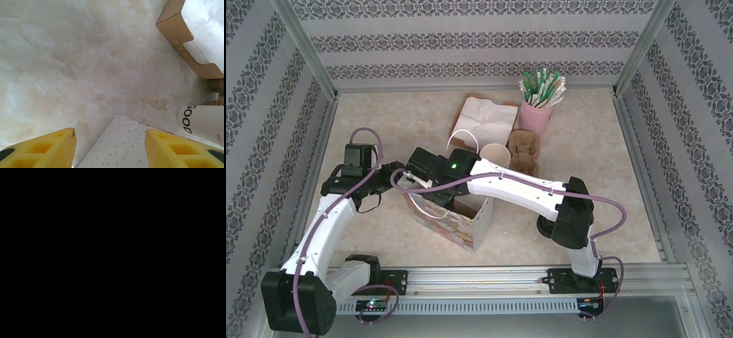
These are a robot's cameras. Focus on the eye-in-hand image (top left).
- Give the straight-line distance between the white cup marked GOOD located at column 205, row 122 and the tool tip. Report lengths in centimeters. Number only.
= 25.6
